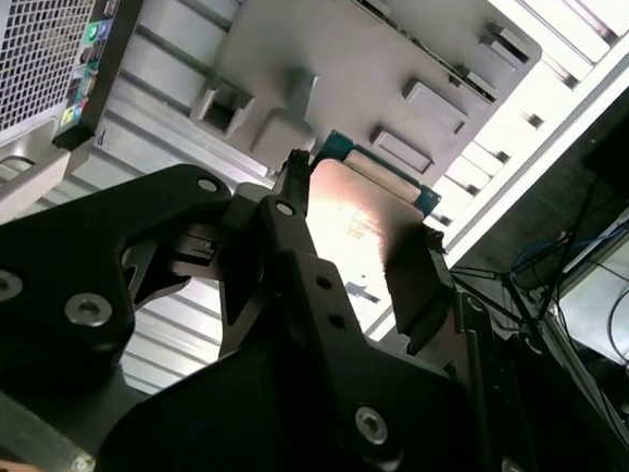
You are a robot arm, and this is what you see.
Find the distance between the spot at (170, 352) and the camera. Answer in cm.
53.9 cm
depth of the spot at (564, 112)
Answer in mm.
367 mm
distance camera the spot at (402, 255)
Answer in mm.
152 mm
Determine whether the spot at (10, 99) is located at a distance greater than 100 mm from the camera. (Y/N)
Y
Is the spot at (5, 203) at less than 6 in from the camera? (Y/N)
N
